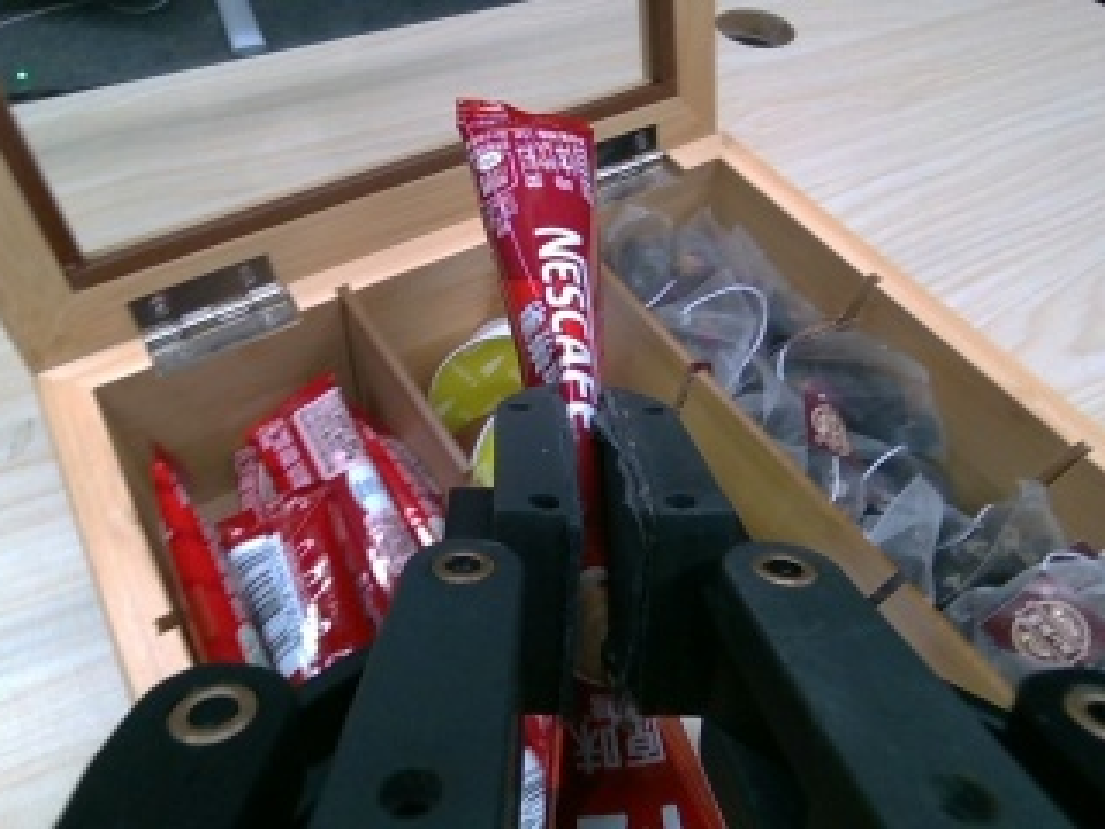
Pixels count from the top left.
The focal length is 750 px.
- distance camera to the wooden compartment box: 21.8 cm
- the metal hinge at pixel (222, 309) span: 3.7 cm
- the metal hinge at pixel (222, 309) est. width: 2.0 cm
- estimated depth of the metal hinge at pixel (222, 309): 20.2 cm
